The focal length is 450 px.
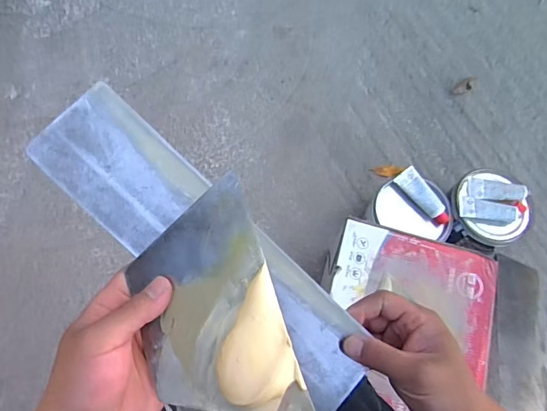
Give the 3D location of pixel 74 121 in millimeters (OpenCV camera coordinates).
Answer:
(-169, -71, 375)

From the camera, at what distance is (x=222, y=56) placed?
110.0cm

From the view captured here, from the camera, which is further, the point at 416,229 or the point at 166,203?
the point at 416,229

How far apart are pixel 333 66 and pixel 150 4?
0.497 m

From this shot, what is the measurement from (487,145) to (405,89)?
0.233 m

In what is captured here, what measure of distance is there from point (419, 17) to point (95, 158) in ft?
3.555

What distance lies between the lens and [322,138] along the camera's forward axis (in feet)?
3.361

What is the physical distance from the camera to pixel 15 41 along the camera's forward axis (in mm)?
1089

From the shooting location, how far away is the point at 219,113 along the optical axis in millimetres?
1031

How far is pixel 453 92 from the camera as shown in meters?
1.104

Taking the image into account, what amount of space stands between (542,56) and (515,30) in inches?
3.81

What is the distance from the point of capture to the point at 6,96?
3.376 feet

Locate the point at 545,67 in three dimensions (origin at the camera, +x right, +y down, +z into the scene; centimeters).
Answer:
(70.0, -35.4, 117.2)

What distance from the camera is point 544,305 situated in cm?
90.1

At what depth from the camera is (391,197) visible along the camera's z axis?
93.5 cm

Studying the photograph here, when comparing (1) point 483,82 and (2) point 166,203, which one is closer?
(2) point 166,203

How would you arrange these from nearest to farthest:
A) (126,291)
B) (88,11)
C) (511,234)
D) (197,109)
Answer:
(126,291) < (511,234) < (197,109) < (88,11)

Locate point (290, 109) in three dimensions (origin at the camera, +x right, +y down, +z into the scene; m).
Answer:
(0.040, -0.225, 1.052)

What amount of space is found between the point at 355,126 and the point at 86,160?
0.771 m

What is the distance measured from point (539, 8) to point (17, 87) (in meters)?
1.366

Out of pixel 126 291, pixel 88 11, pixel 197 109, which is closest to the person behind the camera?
pixel 126 291

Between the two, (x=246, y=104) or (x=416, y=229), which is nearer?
(x=416, y=229)

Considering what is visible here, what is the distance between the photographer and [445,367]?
0.364 metres
